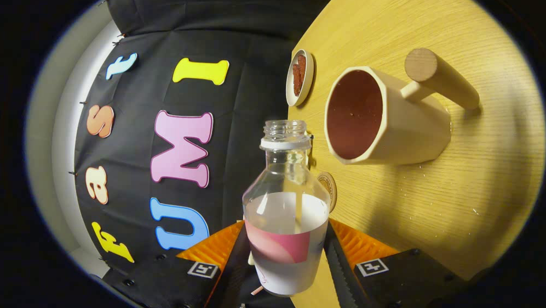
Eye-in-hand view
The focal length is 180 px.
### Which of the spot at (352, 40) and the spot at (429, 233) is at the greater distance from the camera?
spot at (352, 40)

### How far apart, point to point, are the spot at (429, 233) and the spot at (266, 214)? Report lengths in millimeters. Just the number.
204

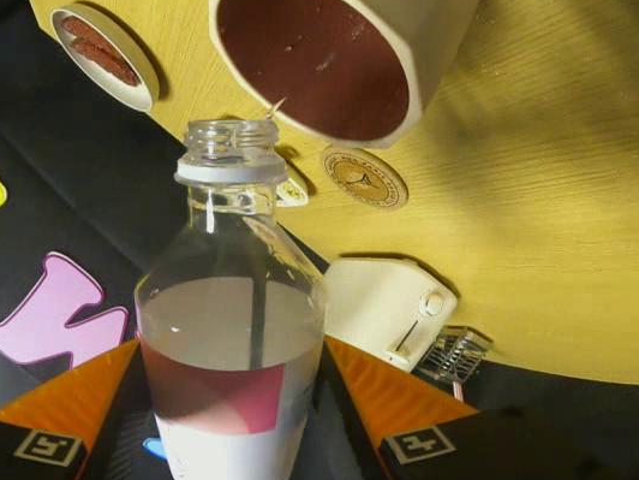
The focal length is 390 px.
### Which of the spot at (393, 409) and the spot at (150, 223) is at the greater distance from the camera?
spot at (150, 223)

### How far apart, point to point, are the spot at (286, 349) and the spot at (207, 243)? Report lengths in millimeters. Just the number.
41

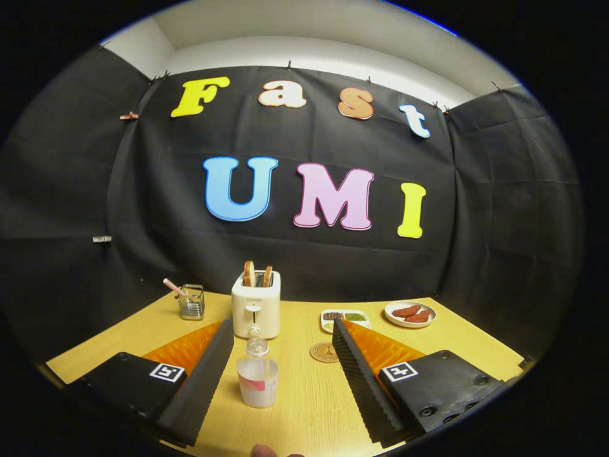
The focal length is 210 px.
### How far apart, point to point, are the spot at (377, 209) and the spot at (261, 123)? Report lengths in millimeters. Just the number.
699

